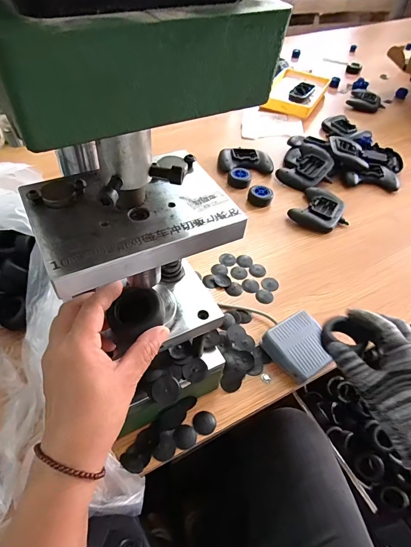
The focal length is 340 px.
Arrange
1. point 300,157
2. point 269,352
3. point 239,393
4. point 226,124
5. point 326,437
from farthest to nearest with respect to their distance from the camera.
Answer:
point 226,124
point 300,157
point 326,437
point 269,352
point 239,393

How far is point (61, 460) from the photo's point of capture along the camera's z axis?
8.12 inches

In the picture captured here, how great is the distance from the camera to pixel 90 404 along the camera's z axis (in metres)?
0.219

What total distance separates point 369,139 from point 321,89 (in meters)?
0.288

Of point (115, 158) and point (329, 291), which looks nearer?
point (115, 158)

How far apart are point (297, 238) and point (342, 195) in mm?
228

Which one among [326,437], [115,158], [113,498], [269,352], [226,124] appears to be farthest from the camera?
[226,124]

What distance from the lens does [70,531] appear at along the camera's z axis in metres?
0.204

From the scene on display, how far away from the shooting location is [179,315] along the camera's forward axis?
34.0 centimetres

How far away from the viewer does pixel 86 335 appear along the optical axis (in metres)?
0.234

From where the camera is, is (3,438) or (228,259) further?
(228,259)

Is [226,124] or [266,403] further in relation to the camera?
[226,124]

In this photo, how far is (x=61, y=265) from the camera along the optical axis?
25.1cm

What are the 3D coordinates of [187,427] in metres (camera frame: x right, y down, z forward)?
(-0.022, 0.193, 0.411)

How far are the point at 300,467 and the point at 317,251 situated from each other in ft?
1.293

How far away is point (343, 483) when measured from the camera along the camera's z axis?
1.684 feet

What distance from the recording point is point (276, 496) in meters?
0.506

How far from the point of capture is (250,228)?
70.9 cm

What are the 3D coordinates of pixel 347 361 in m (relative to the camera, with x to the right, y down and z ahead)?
(0.149, 0.093, 0.360)

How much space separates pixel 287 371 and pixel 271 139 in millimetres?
676

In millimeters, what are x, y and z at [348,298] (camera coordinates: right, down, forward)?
(259, 47, 627)

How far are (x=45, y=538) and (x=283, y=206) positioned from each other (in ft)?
2.309

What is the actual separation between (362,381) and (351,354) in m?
0.029
